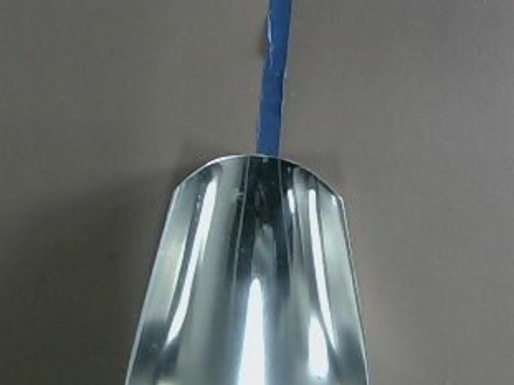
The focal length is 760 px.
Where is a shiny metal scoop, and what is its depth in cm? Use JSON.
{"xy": [245, 337], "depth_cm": 30.7}
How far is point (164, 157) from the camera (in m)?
0.329
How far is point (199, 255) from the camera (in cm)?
31.1
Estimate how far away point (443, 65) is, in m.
0.335
